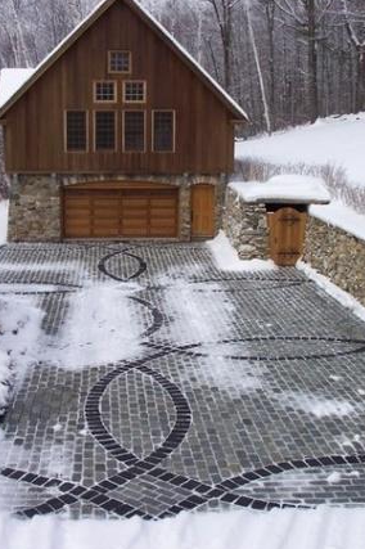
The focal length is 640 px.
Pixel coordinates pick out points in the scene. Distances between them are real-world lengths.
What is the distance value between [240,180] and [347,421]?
1802 centimetres

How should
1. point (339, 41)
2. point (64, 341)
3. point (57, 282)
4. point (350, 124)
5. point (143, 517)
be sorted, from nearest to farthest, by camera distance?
point (143, 517) < point (64, 341) < point (57, 282) < point (350, 124) < point (339, 41)

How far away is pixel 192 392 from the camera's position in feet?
35.2

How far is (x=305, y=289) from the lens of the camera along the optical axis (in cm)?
1696

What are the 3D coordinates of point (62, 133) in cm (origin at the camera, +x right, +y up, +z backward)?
(-445, 523, -2315)

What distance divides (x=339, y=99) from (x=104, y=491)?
48.3 m

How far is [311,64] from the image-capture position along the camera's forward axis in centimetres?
3340

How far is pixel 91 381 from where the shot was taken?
11093 millimetres

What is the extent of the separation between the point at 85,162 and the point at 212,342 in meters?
12.5

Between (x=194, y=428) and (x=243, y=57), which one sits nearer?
(x=194, y=428)

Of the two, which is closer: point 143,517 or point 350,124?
point 143,517

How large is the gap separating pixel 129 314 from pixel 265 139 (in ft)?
75.7

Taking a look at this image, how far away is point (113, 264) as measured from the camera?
20.4 meters

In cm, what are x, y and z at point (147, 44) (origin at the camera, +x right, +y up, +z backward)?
(-128, 839, -2273)

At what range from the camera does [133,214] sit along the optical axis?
2449cm

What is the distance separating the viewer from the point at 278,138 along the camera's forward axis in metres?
33.6

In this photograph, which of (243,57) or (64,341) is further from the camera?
(243,57)

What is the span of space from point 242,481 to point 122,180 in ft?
56.2

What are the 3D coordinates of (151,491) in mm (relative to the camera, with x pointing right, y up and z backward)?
(-386, -2628, -7918)

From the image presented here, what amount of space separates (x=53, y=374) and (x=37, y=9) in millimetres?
38412

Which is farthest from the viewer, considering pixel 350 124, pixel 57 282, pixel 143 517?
pixel 350 124

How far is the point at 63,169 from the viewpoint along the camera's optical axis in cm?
2341

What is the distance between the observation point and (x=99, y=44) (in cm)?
2255
